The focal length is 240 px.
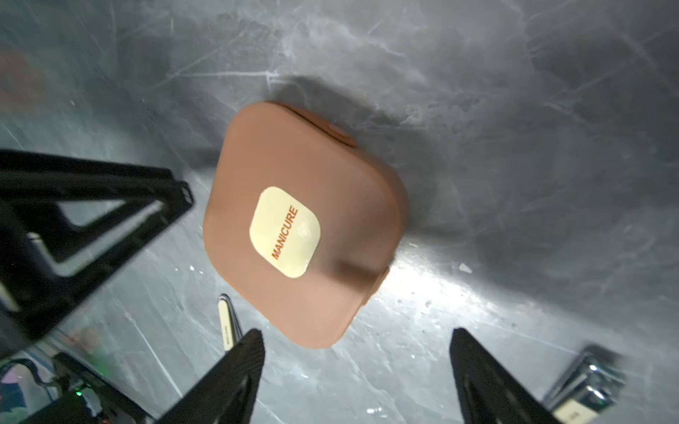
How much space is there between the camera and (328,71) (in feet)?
0.420

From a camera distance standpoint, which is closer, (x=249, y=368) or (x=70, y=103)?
(x=249, y=368)

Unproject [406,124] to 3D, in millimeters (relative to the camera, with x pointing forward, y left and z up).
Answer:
(118, -31, 39)

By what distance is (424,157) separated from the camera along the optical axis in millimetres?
118

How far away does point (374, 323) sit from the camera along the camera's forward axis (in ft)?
0.476

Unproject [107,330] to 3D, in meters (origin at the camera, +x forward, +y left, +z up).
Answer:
(0.288, 0.288, -0.138)

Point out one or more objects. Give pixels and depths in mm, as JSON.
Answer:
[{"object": "case", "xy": [304, 219], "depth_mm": 113}]

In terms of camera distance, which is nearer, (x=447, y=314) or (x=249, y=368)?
(x=249, y=368)

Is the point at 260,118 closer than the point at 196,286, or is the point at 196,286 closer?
the point at 260,118

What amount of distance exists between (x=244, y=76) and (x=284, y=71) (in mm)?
29

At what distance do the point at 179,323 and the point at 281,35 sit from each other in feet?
0.807

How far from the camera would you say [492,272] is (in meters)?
0.116

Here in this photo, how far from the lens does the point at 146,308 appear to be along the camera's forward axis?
245 mm

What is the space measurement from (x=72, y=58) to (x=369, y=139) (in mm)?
289

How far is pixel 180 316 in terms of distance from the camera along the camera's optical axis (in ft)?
0.733

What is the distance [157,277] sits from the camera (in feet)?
0.743

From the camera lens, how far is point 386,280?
0.451 ft

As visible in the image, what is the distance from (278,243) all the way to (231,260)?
3.9 centimetres
